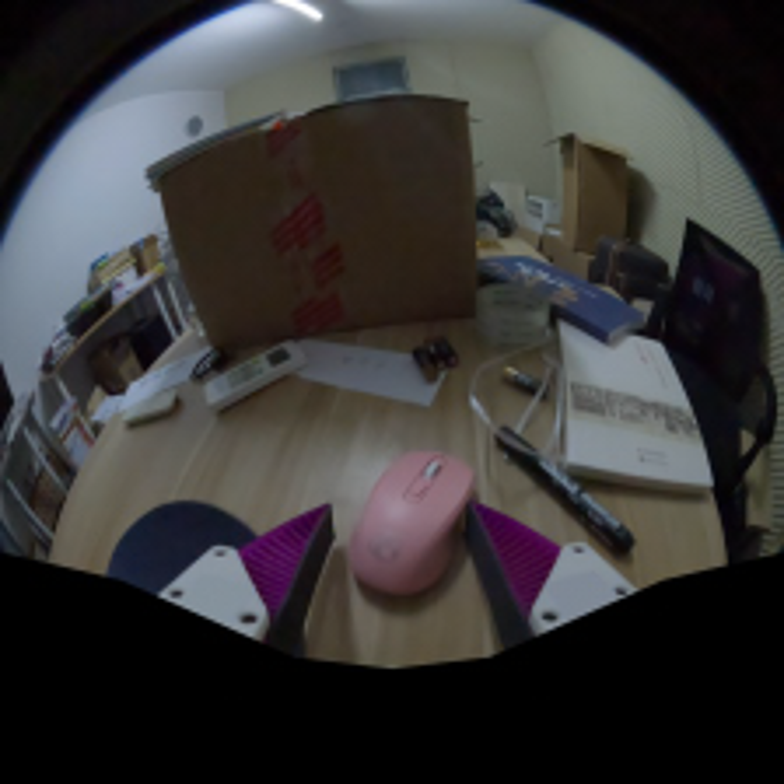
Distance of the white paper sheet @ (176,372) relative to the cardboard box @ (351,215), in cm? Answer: 37.3
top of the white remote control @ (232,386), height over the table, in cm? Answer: 1.8
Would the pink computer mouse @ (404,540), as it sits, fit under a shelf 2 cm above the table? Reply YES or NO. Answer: NO
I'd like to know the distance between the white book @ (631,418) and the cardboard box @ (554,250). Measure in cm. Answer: 220.0
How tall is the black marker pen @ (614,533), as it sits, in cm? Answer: 1.6
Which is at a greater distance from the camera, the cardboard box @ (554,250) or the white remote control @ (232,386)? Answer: cardboard box
